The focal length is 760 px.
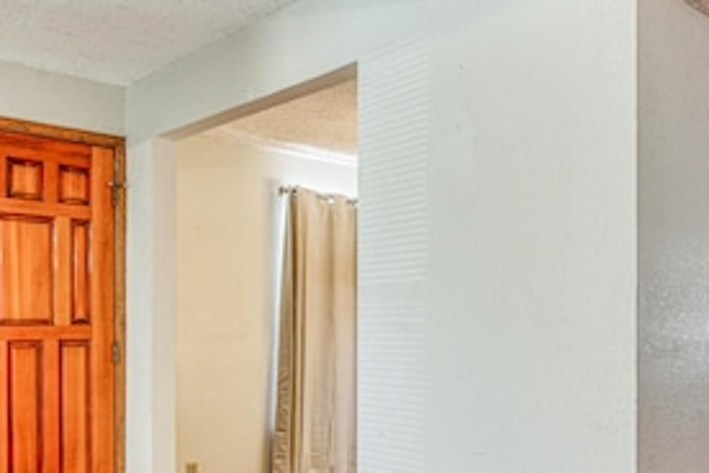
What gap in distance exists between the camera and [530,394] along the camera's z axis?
6.47 feet

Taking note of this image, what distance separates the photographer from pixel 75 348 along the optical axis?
12.7ft

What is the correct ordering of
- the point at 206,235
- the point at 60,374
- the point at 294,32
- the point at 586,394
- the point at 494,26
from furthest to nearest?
1. the point at 206,235
2. the point at 60,374
3. the point at 294,32
4. the point at 494,26
5. the point at 586,394

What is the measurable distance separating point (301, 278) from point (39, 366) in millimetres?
1842

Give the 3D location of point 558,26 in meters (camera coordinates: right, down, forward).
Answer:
(0.54, -0.54, 2.04)

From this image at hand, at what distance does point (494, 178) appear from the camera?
2145 millimetres

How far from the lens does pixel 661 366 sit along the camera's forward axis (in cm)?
184

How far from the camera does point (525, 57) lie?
211cm

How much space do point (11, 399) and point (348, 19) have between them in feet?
7.72

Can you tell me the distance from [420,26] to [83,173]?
220 cm

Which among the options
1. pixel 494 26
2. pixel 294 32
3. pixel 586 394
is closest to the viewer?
pixel 586 394

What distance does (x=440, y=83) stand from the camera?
235 centimetres

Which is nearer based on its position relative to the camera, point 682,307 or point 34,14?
point 682,307

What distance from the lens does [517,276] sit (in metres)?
2.04

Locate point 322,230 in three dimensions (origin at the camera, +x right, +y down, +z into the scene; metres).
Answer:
(-0.20, -0.02, 5.35)

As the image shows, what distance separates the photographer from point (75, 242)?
393cm

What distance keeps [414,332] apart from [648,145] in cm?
90

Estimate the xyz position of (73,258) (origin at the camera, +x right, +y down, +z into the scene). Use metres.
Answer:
(-1.35, 0.13, 3.91)

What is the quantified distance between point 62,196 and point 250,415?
6.10 feet

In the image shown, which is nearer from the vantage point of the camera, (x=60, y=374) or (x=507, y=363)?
(x=507, y=363)

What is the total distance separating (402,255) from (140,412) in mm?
2043

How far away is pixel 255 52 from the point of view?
321 centimetres

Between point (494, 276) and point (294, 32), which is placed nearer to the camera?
point (494, 276)
